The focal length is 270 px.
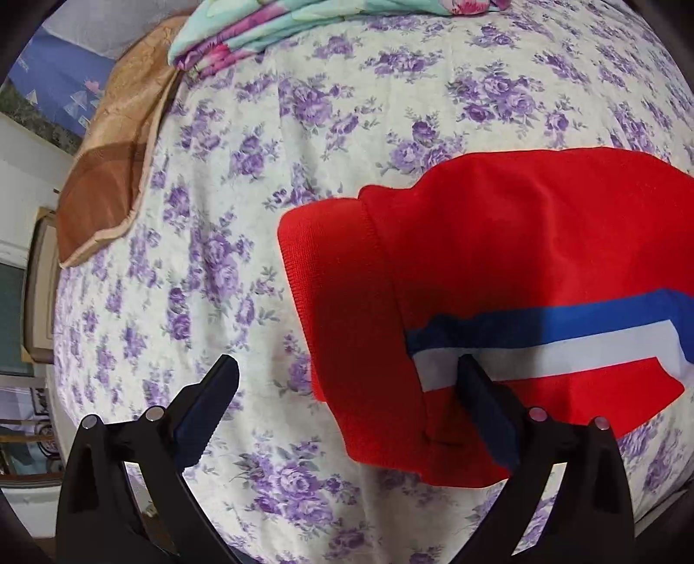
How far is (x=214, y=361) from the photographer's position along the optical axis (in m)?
0.157

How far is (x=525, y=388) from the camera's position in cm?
9.0

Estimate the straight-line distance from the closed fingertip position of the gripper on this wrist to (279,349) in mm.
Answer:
45

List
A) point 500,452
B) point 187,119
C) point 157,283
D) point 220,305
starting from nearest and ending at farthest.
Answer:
1. point 500,452
2. point 220,305
3. point 157,283
4. point 187,119

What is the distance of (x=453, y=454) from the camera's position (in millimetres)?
91

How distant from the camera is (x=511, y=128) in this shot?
12.7 cm

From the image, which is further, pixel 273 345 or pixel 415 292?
pixel 273 345

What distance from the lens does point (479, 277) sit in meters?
0.099

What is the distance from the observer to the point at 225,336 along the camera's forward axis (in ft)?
0.545

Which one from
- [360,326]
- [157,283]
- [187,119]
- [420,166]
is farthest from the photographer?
[187,119]

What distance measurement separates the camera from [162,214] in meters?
0.211

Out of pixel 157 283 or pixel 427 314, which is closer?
pixel 427 314

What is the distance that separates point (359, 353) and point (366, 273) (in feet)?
0.108

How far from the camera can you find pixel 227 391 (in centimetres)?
9.8

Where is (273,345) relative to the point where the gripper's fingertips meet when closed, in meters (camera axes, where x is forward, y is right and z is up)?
(0.024, -0.043, -0.001)

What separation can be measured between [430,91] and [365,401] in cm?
20.0

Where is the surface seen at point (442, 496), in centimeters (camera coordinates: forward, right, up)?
(10.8, 5.5, -11.8)

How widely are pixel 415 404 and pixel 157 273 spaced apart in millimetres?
234

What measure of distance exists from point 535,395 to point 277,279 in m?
0.153

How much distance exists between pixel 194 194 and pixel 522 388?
260 millimetres

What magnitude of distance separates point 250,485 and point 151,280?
0.198 m

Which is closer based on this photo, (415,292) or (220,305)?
(415,292)

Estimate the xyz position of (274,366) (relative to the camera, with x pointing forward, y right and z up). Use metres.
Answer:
(0.153, -0.043, -0.049)

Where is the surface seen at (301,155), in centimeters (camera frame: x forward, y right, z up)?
(16.8, -3.0, 9.0)

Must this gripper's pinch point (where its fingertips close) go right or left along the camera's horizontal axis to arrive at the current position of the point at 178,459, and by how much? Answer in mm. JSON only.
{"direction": "left", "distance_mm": 50}

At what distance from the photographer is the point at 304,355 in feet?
0.488

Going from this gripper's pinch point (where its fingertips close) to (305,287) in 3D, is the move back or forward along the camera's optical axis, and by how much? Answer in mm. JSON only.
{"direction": "back", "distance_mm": 19}
